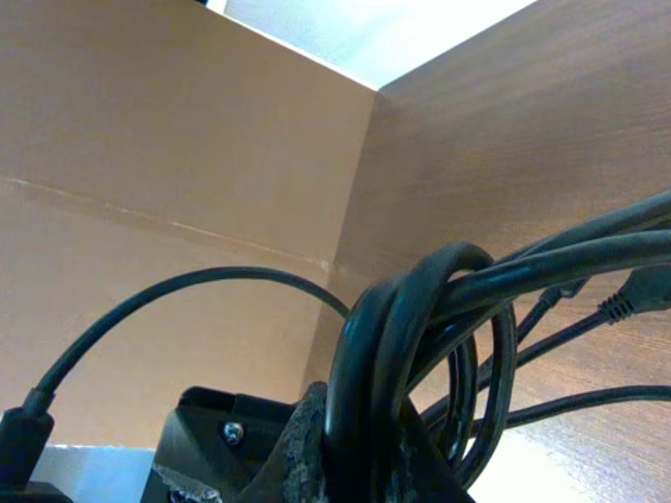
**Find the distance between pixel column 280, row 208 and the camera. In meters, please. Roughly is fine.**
Around 0.97 m.

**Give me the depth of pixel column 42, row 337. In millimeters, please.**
Around 801 mm.

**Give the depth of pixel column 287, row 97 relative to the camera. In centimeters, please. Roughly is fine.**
Around 97 cm.

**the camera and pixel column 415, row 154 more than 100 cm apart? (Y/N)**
N.

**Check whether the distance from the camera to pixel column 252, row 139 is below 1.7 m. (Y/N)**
Y.

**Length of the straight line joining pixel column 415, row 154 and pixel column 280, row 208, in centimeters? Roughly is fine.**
Around 31 cm.

